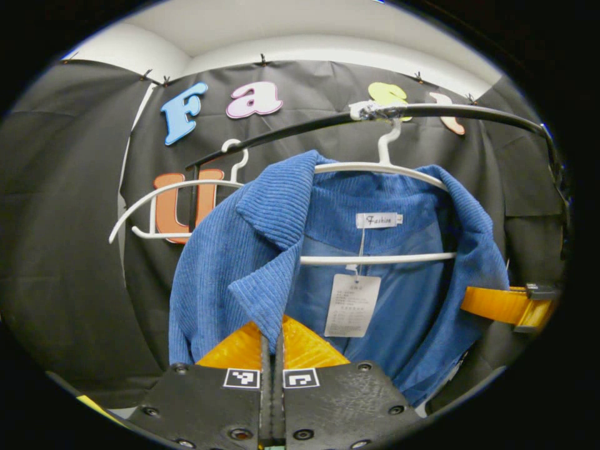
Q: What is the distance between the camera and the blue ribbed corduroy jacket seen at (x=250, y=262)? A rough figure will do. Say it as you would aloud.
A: One hundred forty-two millimetres.
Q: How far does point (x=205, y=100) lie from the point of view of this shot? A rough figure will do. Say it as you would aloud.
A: Six hundred one millimetres.
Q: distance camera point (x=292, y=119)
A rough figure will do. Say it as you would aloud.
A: Six hundred five millimetres.
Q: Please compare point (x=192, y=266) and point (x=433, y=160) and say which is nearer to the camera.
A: Point (x=192, y=266).
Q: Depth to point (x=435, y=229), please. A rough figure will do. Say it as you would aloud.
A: One hundred seventy-nine millimetres.
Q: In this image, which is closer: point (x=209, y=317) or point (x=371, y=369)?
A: Point (x=371, y=369).
